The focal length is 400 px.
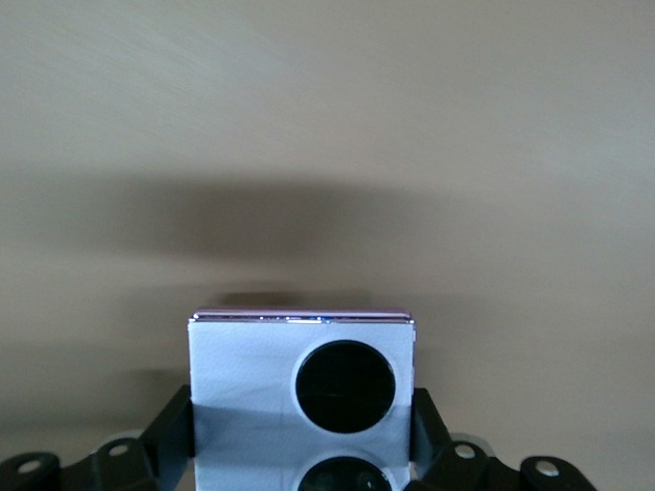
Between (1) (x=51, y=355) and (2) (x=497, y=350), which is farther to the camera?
(2) (x=497, y=350)

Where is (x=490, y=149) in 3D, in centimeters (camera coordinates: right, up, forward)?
(7.3, 4.3, 18.0)

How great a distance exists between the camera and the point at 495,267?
0.196 meters

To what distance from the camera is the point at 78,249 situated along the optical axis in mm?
152

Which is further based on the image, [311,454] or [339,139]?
[339,139]

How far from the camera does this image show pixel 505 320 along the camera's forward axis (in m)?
0.205

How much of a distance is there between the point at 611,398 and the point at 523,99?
187mm

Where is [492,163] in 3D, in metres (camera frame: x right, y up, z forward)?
(0.075, 0.037, 0.182)

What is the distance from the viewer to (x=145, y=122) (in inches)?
5.78

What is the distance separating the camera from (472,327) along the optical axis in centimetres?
20.2

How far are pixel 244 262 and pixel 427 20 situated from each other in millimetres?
123

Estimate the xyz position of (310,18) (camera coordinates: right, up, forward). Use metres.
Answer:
(-0.006, 0.085, 0.150)

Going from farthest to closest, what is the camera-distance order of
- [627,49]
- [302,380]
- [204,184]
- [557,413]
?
[557,413]
[627,49]
[204,184]
[302,380]

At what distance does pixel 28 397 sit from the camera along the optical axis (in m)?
0.161

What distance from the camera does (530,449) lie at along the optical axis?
0.233m

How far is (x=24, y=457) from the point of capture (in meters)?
0.103

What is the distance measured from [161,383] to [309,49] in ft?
0.495

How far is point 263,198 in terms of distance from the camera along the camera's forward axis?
163 mm

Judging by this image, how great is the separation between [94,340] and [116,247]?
1.60 inches

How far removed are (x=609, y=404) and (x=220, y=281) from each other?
0.241 metres

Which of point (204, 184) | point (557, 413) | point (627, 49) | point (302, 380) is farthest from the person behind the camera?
point (557, 413)

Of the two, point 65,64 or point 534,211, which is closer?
point 65,64

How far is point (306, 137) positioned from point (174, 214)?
2.37 inches
